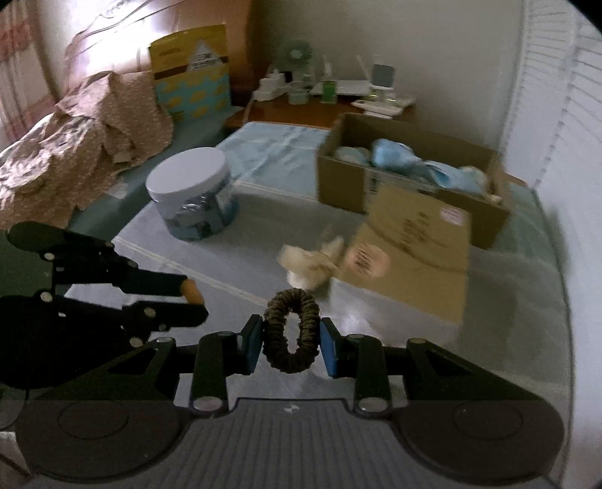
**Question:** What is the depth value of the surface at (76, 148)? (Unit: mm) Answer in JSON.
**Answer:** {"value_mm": 553}

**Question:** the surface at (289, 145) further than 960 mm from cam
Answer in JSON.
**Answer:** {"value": false}

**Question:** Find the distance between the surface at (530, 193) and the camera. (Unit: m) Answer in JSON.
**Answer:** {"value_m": 0.339}

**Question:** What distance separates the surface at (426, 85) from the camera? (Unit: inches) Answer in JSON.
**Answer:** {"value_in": 28.7}

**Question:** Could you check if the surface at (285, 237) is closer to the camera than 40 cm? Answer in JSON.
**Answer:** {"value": true}

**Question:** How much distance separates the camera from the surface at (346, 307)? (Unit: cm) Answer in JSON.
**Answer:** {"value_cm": 19.6}

